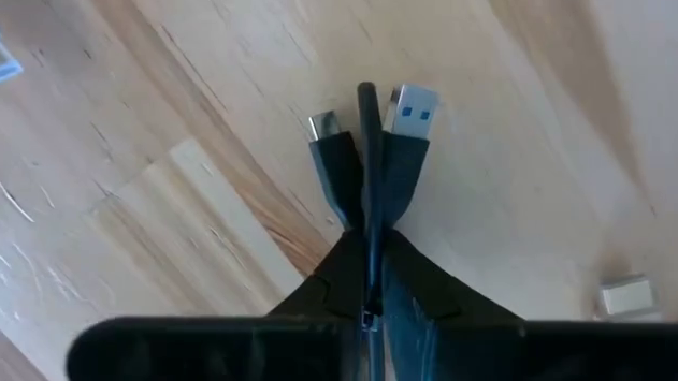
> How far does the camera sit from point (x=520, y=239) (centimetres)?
10 cm
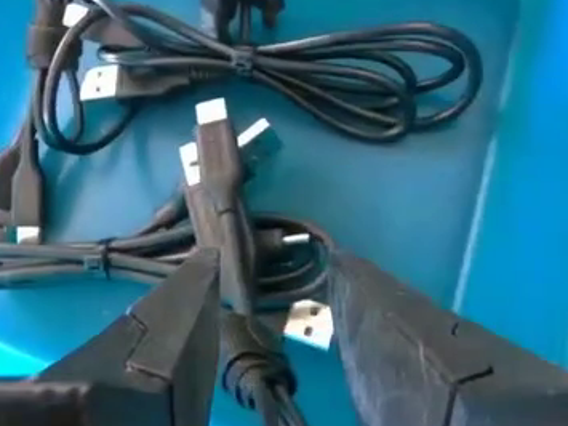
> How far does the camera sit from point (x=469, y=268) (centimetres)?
15 cm
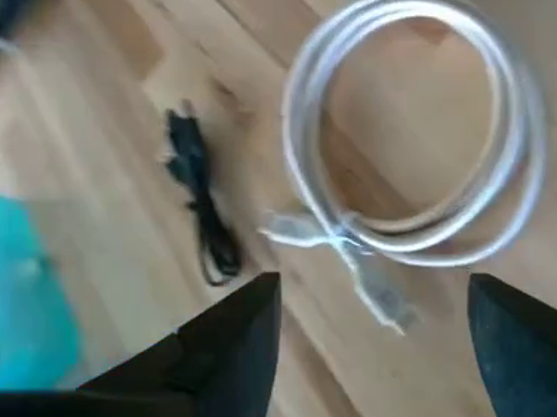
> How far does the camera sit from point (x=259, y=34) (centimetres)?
33 cm
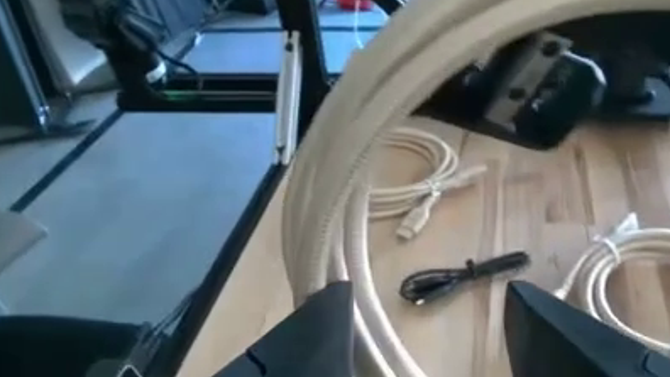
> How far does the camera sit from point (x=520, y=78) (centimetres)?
17 cm
